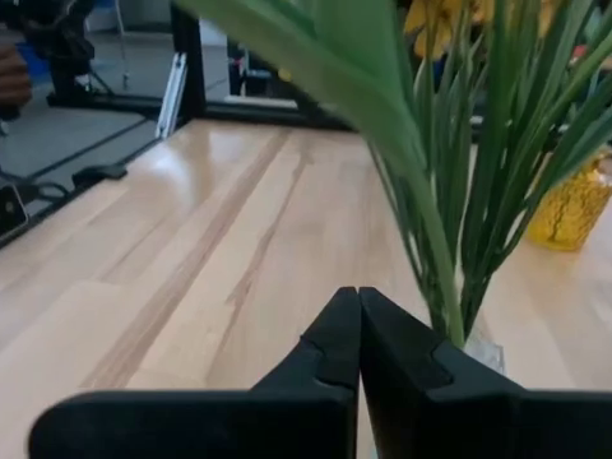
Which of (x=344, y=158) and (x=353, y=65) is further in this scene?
(x=344, y=158)

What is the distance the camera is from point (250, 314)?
313 mm

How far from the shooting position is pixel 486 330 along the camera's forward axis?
30.4 centimetres

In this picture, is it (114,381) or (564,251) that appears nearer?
(114,381)

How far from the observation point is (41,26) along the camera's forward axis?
66.6 cm

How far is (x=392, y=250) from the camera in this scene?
394 mm

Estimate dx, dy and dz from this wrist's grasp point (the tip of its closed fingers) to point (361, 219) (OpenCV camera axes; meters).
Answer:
(0.046, -0.029, 0.336)

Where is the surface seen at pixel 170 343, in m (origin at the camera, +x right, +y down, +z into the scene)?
(-0.093, 0.078, 0.285)

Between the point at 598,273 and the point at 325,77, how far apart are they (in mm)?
394

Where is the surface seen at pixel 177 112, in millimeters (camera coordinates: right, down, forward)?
(-211, -193, 686)

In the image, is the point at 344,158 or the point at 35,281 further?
the point at 344,158

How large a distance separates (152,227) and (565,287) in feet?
1.287

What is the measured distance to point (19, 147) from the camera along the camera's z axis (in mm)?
2957

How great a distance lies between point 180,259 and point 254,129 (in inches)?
15.31

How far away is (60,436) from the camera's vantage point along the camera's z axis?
1.39 inches

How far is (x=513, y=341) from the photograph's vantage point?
296mm

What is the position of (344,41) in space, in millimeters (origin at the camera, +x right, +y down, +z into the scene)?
(9, -41, 89)

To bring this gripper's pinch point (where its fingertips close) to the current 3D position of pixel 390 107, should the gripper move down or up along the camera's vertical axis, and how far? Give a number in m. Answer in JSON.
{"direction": "up", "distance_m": 0.049}

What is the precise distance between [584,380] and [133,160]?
0.552 meters

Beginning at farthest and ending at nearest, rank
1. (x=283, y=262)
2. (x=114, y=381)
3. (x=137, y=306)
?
(x=283, y=262) → (x=137, y=306) → (x=114, y=381)

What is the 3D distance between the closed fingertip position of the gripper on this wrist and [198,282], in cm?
25.7

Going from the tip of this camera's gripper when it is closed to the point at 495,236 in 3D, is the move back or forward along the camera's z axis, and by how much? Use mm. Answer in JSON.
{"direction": "forward", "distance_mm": 36}

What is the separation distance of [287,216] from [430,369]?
38.7cm

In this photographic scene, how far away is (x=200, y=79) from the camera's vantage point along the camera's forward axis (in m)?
0.714

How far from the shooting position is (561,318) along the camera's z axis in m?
0.318

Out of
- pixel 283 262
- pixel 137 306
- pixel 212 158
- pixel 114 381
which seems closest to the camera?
pixel 114 381

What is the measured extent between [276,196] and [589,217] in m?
0.324
